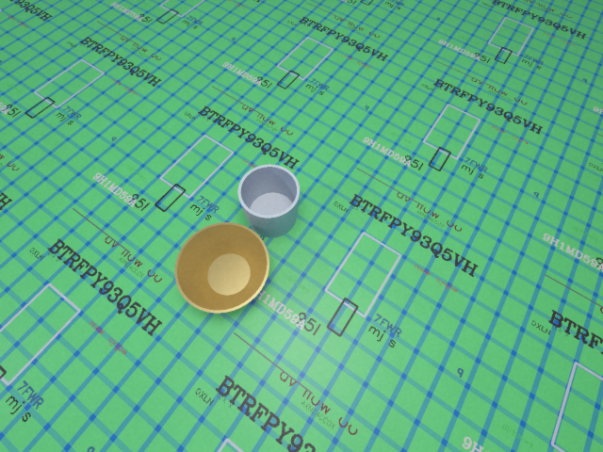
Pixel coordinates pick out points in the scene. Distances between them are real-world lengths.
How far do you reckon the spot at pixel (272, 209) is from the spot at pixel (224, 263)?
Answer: roughly 3.1 in
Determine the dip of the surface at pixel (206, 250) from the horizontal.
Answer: roughly 58°
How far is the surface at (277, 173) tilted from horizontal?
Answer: roughly 89°
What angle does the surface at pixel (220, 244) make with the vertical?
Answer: roughly 32°
